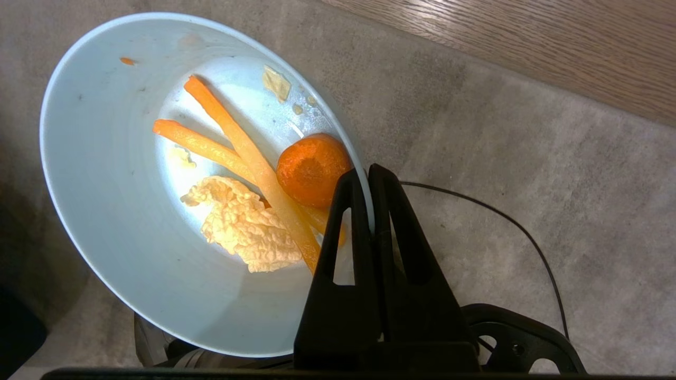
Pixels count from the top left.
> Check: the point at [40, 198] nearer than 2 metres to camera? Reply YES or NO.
YES.
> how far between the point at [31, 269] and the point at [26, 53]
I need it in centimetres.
Roughly 56.9 centimetres.
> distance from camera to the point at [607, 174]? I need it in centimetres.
Roughly 63.5 centimetres.
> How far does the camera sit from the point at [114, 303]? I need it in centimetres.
Roughly 90.4 centimetres.
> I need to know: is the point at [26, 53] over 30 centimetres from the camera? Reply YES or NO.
YES.
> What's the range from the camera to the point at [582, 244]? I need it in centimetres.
Roughly 67.7 centimetres.
